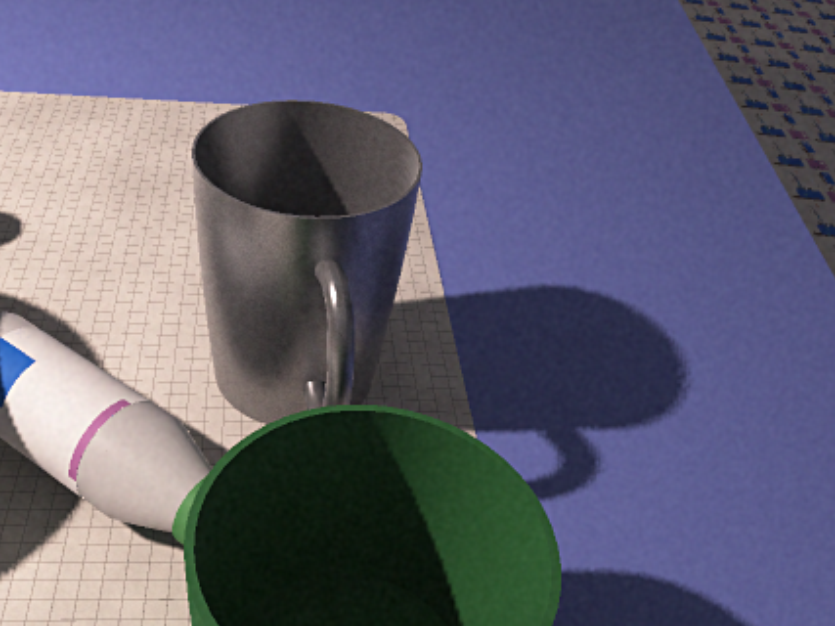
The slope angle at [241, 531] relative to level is 86°.
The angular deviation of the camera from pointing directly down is 51°.
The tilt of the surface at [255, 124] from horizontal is 89°.
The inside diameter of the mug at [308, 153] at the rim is 9 centimeters.
